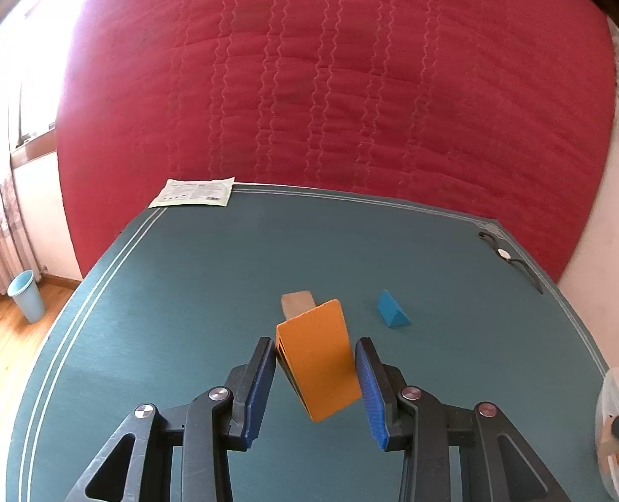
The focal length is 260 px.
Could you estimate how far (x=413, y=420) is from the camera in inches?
2.37

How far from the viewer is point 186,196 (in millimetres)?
416

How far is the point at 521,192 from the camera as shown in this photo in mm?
498

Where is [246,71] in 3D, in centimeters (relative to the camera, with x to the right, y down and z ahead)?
(-12.2, -34.6, 40.1)

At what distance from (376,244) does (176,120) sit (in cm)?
46.1

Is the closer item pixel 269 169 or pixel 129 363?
pixel 129 363

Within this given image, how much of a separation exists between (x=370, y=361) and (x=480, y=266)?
1.185ft

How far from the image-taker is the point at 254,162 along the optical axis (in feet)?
1.625

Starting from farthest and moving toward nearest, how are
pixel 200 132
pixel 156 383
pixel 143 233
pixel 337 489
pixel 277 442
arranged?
pixel 200 132, pixel 143 233, pixel 156 383, pixel 277 442, pixel 337 489

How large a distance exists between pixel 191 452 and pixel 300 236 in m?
0.320

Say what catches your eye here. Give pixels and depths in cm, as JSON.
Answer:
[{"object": "tan rectangular block", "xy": [297, 303], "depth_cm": 23.2}, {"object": "blue wedge", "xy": [392, 309], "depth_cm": 22.9}, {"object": "orange wedge block", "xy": [316, 359], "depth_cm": 10.5}]

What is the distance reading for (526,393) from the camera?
16.6cm

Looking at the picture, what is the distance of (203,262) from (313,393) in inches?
9.03

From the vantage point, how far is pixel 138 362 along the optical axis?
17.0 cm

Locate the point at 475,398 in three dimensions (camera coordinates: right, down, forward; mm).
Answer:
(149, 128, 169)

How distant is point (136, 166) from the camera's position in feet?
1.572

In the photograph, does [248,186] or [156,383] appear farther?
[248,186]

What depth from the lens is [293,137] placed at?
18.64 inches
